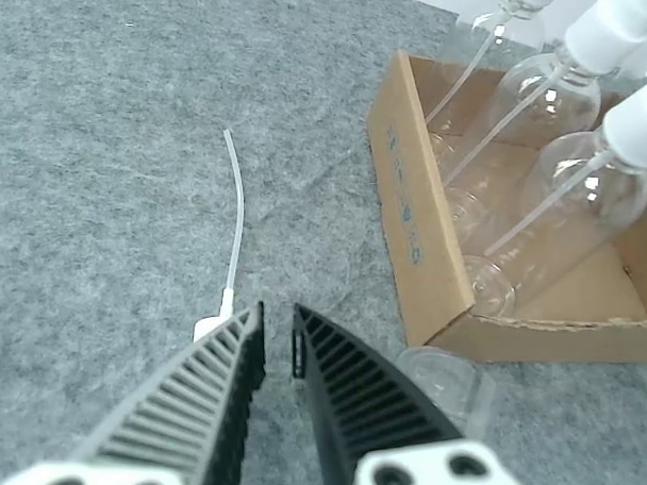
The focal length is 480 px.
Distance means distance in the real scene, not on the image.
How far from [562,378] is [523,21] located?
6.89 inches

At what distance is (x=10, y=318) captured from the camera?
185 millimetres

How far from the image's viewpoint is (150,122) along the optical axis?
0.822ft

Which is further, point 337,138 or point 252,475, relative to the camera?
point 337,138

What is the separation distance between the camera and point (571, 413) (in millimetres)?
222

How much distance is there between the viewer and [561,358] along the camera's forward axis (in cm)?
23.1

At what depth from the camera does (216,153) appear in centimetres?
25.1

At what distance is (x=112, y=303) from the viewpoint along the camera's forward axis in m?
0.197

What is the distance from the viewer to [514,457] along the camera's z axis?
20.4cm

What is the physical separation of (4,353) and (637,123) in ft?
0.778

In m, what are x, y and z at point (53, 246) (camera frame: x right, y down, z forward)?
(-0.115, 0.002, 0.205)

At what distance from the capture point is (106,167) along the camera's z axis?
230mm

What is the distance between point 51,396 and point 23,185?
9.9 cm

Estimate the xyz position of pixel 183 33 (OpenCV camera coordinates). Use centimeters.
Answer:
(-8.5, -12.7, 29.4)

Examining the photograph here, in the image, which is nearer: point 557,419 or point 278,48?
point 557,419

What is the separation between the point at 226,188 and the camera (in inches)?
9.51

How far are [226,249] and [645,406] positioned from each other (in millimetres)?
216

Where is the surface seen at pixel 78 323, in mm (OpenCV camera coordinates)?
(-97, 32, 190)

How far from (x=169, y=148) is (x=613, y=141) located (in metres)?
0.195

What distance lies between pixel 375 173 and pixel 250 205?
0.077 m
